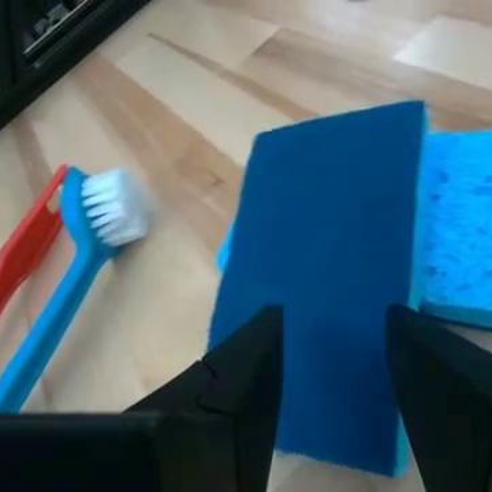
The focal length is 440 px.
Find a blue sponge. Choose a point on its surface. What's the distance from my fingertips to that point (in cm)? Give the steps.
Where the fingertips would meet: at (337, 327), depth: about 11.0 cm
Blue sponge: at (325, 253), depth: about 12.9 cm
Ahead = object depth - fingertip depth = 12.9 - 11.0 = 1.9 cm
Right of the fingertips: about -0.2 cm
Down from the fingertips: about -1.8 cm
Total distance = sqrt(ahead^2 + right^2 + down^2) = sqrt(1.9^2 + (-0.2)^2 + (-1.8)^2) = 2.6 cm
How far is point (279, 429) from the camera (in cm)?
11.3
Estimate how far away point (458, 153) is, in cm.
14.0
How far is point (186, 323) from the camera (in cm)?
17.6
